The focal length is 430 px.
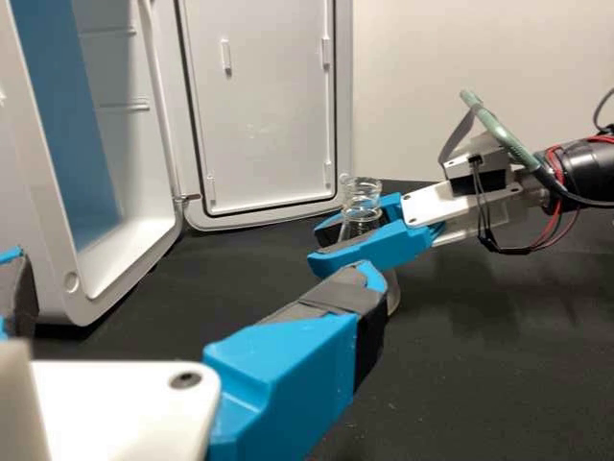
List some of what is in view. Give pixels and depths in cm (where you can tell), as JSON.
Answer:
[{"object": "flask", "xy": [362, 204]}, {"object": "open door", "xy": [260, 107], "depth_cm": 59.5}]

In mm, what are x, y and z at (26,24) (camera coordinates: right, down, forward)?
(-291, -217, 455)

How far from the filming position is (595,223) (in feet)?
2.04

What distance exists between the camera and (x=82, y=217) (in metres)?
0.54

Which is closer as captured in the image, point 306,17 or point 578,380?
point 578,380

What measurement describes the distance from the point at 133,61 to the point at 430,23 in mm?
481

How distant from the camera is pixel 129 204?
23.35 inches

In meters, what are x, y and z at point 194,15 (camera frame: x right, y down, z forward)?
(-0.135, -0.265, 0.532)

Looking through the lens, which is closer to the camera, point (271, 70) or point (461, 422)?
point (461, 422)

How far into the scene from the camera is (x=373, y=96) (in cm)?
79.1

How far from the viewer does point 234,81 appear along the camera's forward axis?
1.877ft

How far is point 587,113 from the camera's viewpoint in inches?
27.76

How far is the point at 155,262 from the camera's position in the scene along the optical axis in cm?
53.7

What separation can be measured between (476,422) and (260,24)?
20.03 inches

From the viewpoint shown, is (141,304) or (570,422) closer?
(570,422)

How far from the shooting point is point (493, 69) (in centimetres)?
72.0

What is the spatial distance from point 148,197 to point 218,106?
0.512 ft

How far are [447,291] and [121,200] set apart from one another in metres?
0.44
